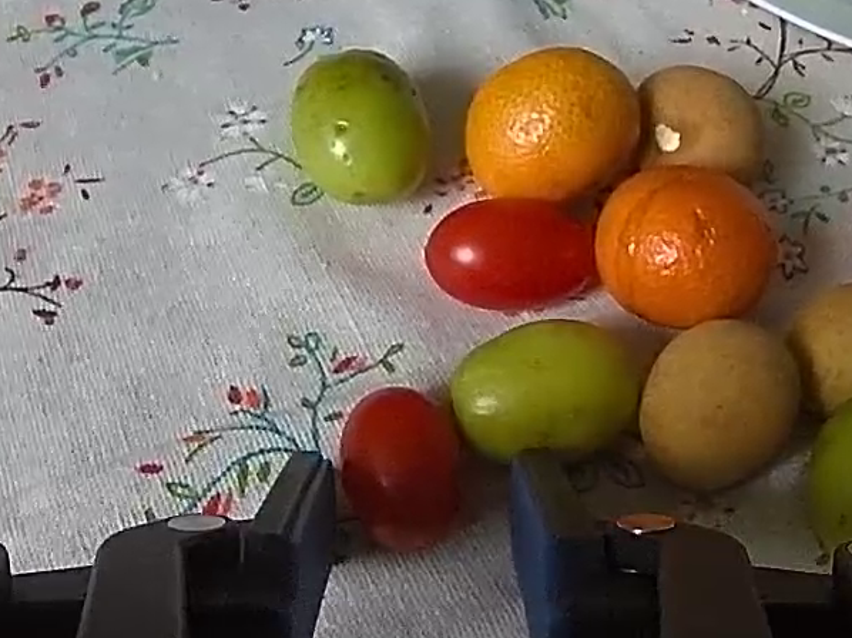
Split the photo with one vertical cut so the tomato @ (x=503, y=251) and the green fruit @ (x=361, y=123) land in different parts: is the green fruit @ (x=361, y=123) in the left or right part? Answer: left
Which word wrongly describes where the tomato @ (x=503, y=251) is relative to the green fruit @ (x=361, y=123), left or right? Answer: left
